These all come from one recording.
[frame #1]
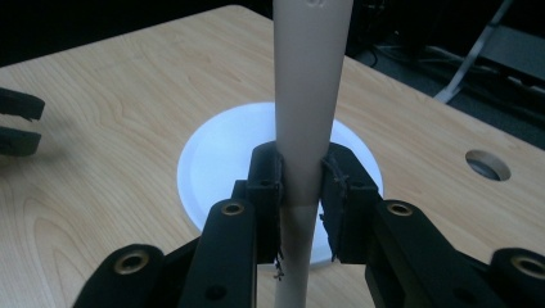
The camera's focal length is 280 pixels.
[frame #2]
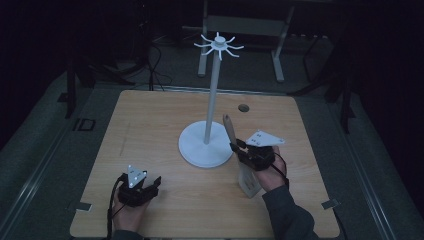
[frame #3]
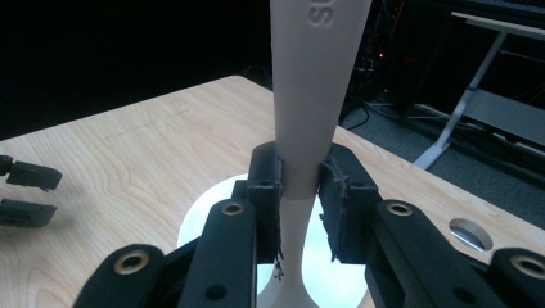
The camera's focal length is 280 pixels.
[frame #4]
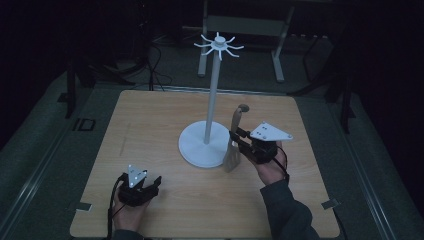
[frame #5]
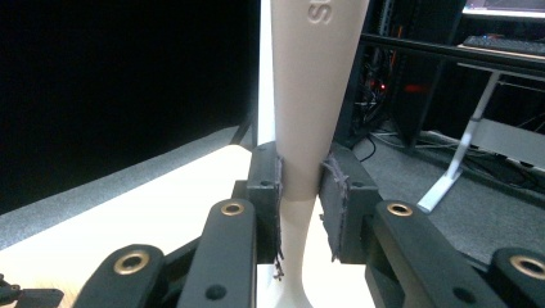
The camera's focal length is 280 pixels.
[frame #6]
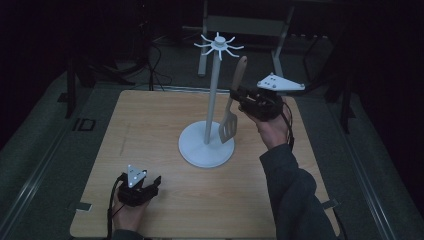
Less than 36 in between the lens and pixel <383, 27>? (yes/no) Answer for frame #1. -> no
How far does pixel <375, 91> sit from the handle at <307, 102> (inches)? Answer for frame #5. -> 77.0 in
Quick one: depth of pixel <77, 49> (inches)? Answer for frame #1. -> 17.0 in
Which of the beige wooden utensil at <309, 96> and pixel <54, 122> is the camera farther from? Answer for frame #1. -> pixel <54, 122>
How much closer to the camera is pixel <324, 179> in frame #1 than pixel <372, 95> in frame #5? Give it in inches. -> 66.7 in
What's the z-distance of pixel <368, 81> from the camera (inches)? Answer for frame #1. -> 17.1 in
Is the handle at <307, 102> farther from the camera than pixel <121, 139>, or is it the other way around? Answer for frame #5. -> pixel <121, 139>
